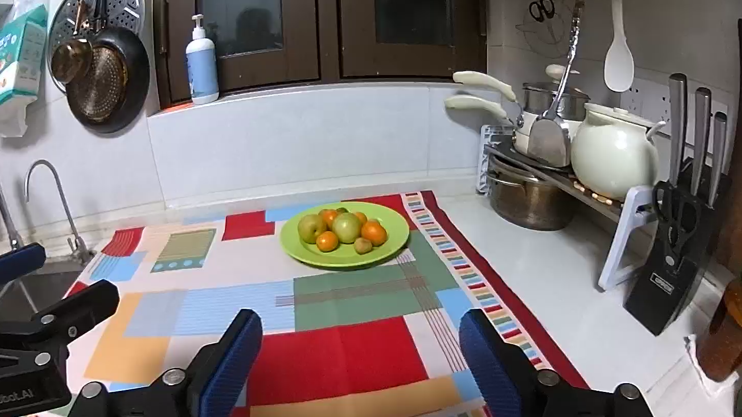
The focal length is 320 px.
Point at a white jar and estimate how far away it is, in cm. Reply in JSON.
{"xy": [613, 155], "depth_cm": 32.6}
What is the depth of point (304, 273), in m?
0.47
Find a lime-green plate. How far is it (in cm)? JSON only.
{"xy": [343, 257], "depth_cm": 48.4}
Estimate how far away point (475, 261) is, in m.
0.48
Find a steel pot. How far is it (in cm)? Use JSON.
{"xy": [525, 199], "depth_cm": 54.1}
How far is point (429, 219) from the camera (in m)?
0.61
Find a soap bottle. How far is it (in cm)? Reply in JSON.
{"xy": [200, 56], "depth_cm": 48.9}
